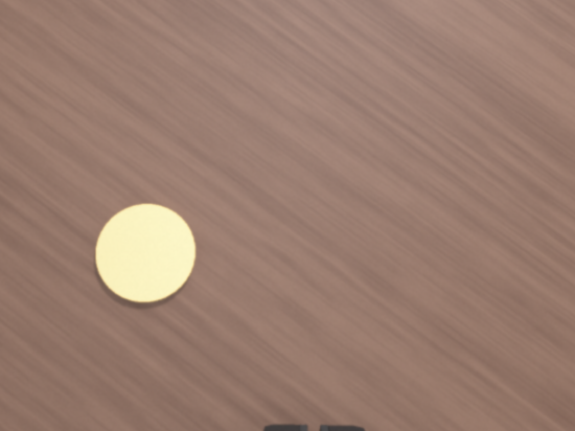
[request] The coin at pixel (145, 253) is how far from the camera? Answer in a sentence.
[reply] The z-distance from the camera to the coin at pixel (145, 253) is 0.134 m.
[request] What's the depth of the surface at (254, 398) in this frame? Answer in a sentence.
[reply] Measured from the camera, the surface at (254, 398) is 0.134 m away.
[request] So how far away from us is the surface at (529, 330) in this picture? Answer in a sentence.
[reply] The scene depth at the surface at (529, 330) is 0.147 m.
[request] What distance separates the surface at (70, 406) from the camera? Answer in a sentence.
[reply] From the lens, the surface at (70, 406) is about 0.127 m away.
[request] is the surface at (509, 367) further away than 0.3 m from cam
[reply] no
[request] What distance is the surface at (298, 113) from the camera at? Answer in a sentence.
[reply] Relative to the camera, the surface at (298, 113) sits at a depth of 0.150 m.
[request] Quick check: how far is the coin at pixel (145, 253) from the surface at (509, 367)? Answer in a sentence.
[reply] The Euclidean distance from the coin at pixel (145, 253) to the surface at (509, 367) measures 0.096 m.
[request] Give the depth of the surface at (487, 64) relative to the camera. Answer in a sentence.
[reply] The surface at (487, 64) lies at roughly 0.162 m from the camera.
